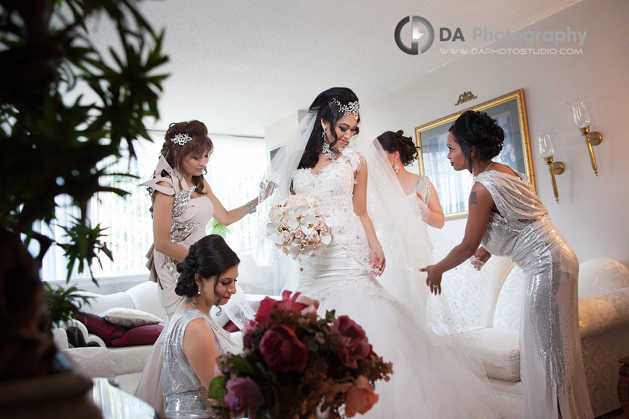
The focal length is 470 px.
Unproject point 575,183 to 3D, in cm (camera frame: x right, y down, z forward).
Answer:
(249, -25, 445)

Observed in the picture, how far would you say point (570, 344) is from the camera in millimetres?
2328

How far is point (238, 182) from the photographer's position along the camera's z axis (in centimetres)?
880

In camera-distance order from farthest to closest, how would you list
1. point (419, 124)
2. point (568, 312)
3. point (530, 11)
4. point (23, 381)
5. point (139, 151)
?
1. point (139, 151)
2. point (419, 124)
3. point (530, 11)
4. point (568, 312)
5. point (23, 381)

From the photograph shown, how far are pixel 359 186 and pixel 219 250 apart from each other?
1.10 m

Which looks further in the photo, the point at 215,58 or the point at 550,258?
the point at 215,58

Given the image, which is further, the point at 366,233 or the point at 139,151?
the point at 139,151

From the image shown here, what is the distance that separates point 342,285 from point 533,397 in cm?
113

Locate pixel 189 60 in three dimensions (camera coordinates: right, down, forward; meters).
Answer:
(-1.42, -1.70, 5.31)

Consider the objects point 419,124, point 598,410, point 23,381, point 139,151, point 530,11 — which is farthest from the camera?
point 139,151

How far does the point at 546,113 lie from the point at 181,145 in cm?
372

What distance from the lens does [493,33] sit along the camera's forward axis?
494cm

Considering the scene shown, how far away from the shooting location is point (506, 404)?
308cm

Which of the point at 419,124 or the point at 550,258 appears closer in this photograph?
the point at 550,258

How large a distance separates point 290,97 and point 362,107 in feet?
3.67

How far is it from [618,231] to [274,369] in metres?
4.22

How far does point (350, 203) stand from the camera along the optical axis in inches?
106

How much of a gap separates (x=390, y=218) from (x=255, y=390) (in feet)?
7.15

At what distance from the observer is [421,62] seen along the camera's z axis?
18.4 ft

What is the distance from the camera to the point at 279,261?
3041 mm

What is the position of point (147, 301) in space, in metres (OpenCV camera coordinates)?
(-2.22, 1.23, 6.19)

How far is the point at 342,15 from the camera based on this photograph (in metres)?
4.48

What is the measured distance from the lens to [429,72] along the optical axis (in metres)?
5.91
